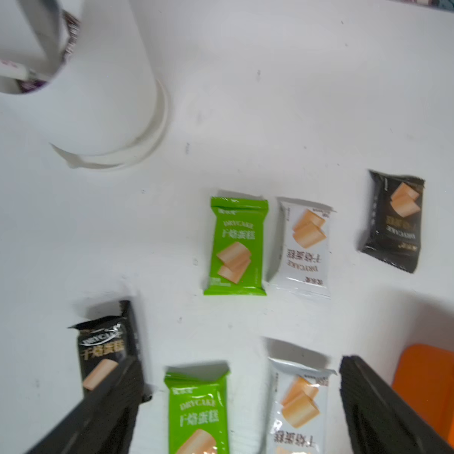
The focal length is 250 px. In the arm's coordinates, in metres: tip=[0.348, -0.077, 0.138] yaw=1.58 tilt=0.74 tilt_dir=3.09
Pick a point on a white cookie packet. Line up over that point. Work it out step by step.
White cookie packet: at (300, 276)
Going straight down, the gripper lands at: (234, 328)
Gap right in the picture ≈ 0.056 m
Gap up in the picture ≈ 0.039 m
Picture right, in the arm's axes = (cos(yaw), sin(yaw)) = (cos(1.58), sin(1.58)) = (-0.009, 1.000)
Picture up, in the arm's axes = (-sin(yaw), cos(yaw)) = (-1.000, -0.009)
Move = gap right · picture right + gap up · picture up = 0.056 · (-0.009, 1.000) + 0.039 · (-1.000, -0.009) = (-0.040, 0.056) m
Target = tip + move = (0.348, -0.077) + (-0.040, 0.056) = (0.308, -0.021) m
Distance to move = √((-0.040)² + 0.056²) = 0.069 m
Lined up before the move (within 0.02 m)? 0.069 ≥ 0.02, so no
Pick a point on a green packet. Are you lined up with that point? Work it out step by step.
Green packet: at (235, 276)
Going straight down, the gripper lands at: (234, 328)
Gap right in the picture ≈ 0.000 m
Gap up in the picture ≈ 0.040 m
Picture right, in the arm's axes = (cos(yaw), sin(yaw)) = (cos(1.58), sin(1.58)) = (-0.009, 1.000)
Picture up, in the arm's axes = (-sin(yaw), cos(yaw)) = (-1.000, -0.009)
Move = gap right · picture right + gap up · picture up = 0.000 · (-0.009, 1.000) + 0.040 · (-1.000, -0.009) = (-0.040, 0.000) m
Target = tip + move = (0.348, -0.077) + (-0.040, 0.000) = (0.308, -0.077) m
Distance to move = √((-0.040)² + 0.000²) = 0.040 m
Lined up (within 0.02 m)? 0.040 ≥ 0.02, so no
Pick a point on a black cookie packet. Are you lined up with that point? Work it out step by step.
Black cookie packet: at (391, 244)
Going straight down, the gripper lands at: (234, 328)
Gap right in the picture ≈ 0.142 m
Gap up in the picture ≈ 0.067 m
Picture right, in the arm's axes = (cos(yaw), sin(yaw)) = (cos(1.58), sin(1.58)) = (-0.009, 1.000)
Picture up, in the arm's axes = (-sin(yaw), cos(yaw)) = (-1.000, -0.009)
Move = gap right · picture right + gap up · picture up = 0.142 · (-0.009, 1.000) + 0.067 · (-1.000, -0.009) = (-0.068, 0.141) m
Target = tip + move = (0.348, -0.077) + (-0.068, 0.141) = (0.280, 0.064) m
Distance to move = √((-0.068)² + 0.141²) = 0.157 m
Lined up (within 0.02 m)? 0.157 ≥ 0.02, so no
